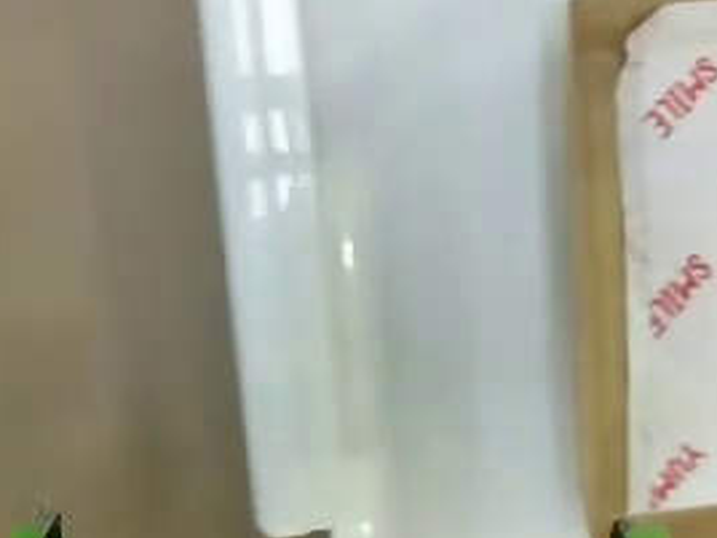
Depth reading at the point at (x=568, y=172), in centimetres?
20.6 centimeters
Depth reading at the point at (x=648, y=218), in centimetres?
21.0 centimeters
Depth reading at the point at (x=282, y=293), in centimetres?
19.3 centimeters
Depth reading at the point at (x=573, y=103), in centimetres?
20.0 centimeters
Depth reading at the point at (x=659, y=119), in centimetres?
20.5 centimeters
Depth reading at the point at (x=391, y=384), in centimetres?
21.5 centimeters
Compute the norm of the vector from the point at (x=391, y=384) to the point at (x=659, y=119). Report lengths in centimetres.
8.4 centimeters
